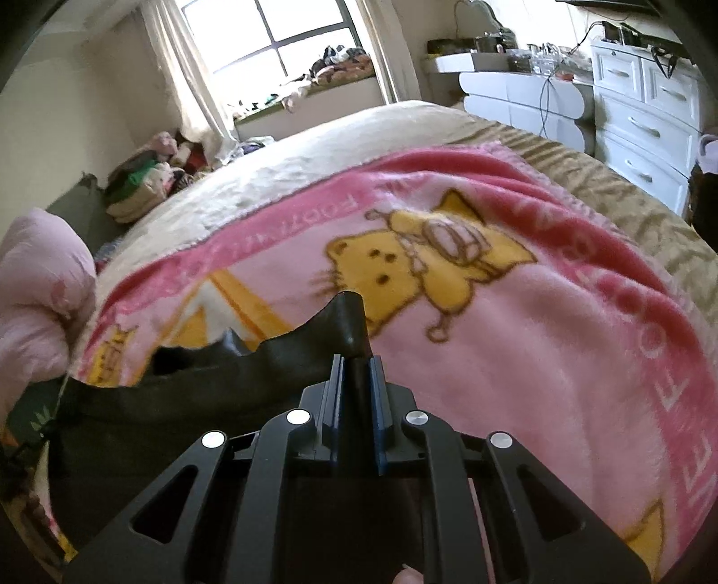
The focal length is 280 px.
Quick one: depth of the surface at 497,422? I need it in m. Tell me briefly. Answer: Along the camera's viewing axis, the surface at 497,422 is 0.144 meters out.
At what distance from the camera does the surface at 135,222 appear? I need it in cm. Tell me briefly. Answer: In camera coordinates, the surface at 135,222 has a depth of 143.3 centimeters.
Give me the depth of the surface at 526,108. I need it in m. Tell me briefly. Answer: The z-distance from the camera to the surface at 526,108 is 0.992 meters.
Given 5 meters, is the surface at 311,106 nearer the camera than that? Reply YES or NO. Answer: YES
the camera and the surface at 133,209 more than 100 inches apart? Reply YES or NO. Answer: NO
